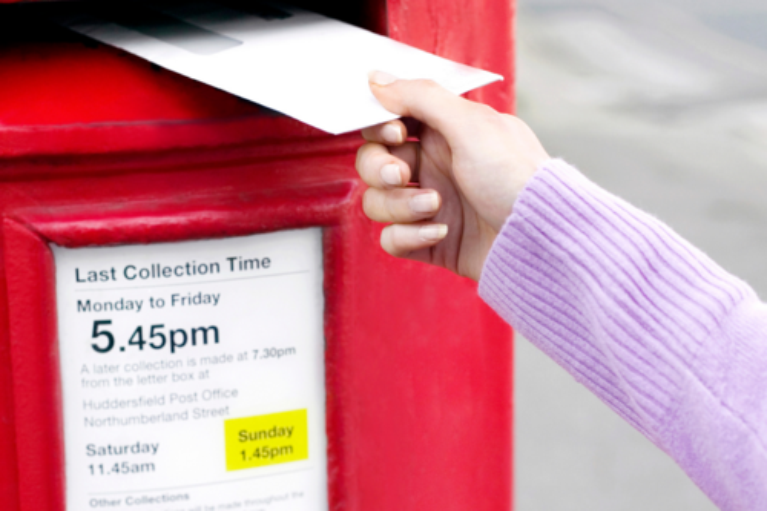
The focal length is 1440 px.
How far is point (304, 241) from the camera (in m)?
0.81
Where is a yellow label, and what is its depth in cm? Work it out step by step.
Pixel: (266, 439)
Endpoints: (227, 447), (307, 431)
Apparent size = √((307 - 227)² + (447 - 431)²) = 82 px
Real size ≈ 4.7 cm
Distance from the camera = focal length × real size / apparent size = 1440 × 4.7 / 82 = 82.5 cm
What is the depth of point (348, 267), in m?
0.82
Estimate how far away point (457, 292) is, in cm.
86.6
